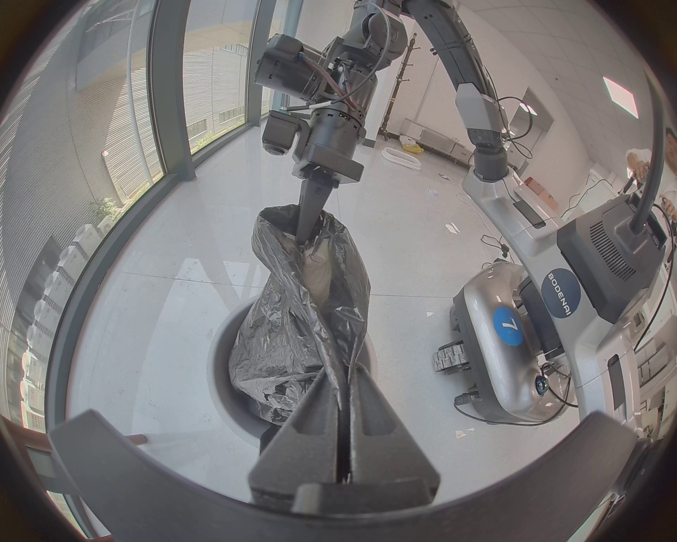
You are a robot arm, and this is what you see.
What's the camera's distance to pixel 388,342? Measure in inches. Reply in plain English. Seen from the camera, pixel 388,342 lies at a depth of 20.8 in.
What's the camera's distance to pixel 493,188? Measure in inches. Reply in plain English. Seen from the camera, pixel 493,188 lies at a depth of 13.2 in.
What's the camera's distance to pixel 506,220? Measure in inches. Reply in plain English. Seen from the camera, pixel 506,220 lies at a depth of 12.0 in.
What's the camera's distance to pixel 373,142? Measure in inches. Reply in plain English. Seen from the camera, pixel 373,142 lies at a depth of 74.7 in.
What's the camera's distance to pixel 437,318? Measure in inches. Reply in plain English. Seen from the camera, pixel 437,318 lies at a depth of 24.2 in.
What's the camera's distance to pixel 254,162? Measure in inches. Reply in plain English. Seen from the camera, pixel 254,162 lies at a depth of 44.1 in.
